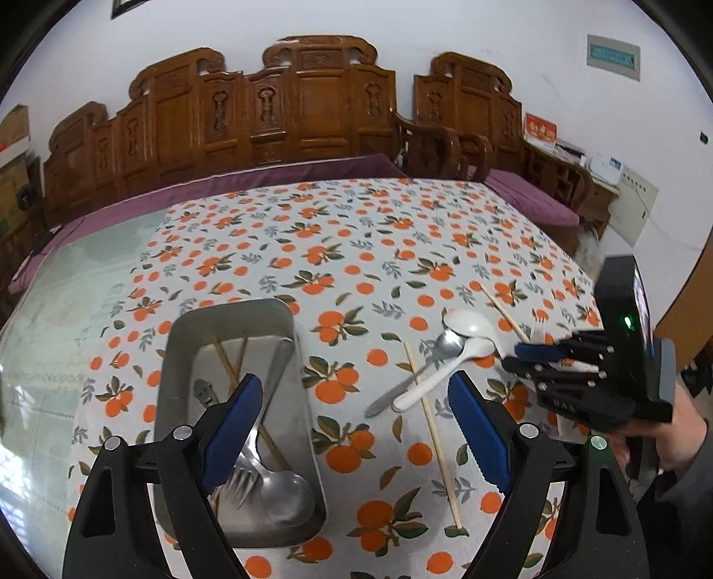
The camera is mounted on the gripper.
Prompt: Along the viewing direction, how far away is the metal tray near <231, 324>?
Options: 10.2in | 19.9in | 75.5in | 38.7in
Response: 10.2in

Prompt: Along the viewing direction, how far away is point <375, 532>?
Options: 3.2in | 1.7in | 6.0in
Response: 6.0in

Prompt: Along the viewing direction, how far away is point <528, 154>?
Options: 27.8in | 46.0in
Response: 46.0in

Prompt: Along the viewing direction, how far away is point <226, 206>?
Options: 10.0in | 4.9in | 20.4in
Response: 20.4in

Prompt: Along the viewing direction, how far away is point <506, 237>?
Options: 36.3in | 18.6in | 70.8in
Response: 18.6in

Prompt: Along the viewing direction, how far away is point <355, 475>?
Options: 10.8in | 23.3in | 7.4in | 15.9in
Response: 7.4in

